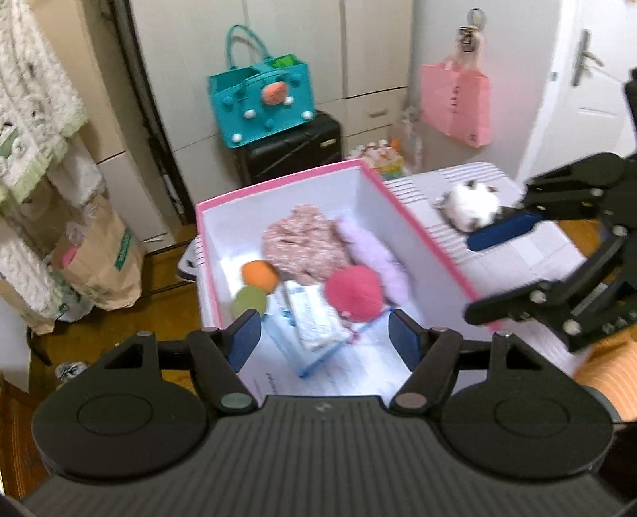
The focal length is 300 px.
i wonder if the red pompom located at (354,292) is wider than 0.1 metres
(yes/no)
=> No
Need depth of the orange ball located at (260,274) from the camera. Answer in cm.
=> I'd say 32.6 centimetres.
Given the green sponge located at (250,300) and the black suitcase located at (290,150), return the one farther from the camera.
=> The black suitcase, it's more distant.
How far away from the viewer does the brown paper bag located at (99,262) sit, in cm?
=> The depth is 74.1 centimetres.
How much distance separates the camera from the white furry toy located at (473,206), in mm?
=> 368 millimetres from the camera.
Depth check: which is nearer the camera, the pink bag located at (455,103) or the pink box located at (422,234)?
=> The pink box, I think.
